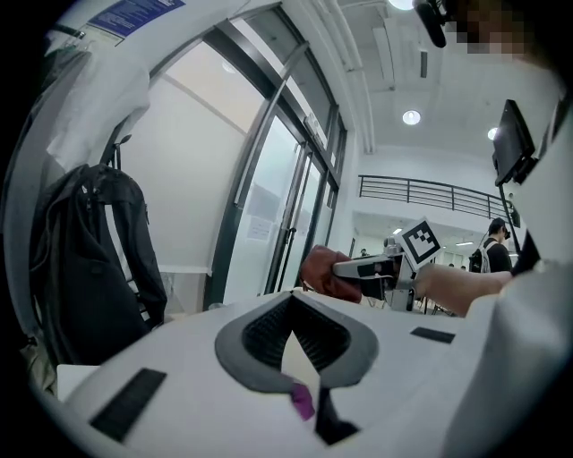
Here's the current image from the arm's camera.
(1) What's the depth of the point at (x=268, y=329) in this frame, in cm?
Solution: Roughly 7.4 cm.
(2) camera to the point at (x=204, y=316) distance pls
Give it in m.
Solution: 0.065 m.
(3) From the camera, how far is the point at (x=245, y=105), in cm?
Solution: It's roughly 95.1 cm from the lens.
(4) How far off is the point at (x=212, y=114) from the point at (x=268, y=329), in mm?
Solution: I'd say 1266 mm.
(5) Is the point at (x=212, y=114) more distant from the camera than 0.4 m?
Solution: yes
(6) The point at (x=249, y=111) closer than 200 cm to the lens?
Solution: yes
